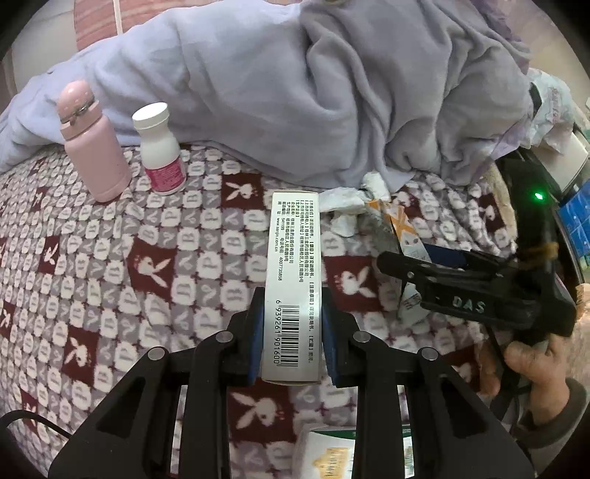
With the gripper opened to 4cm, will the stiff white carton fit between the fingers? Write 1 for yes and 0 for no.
1

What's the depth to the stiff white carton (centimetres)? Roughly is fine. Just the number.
11

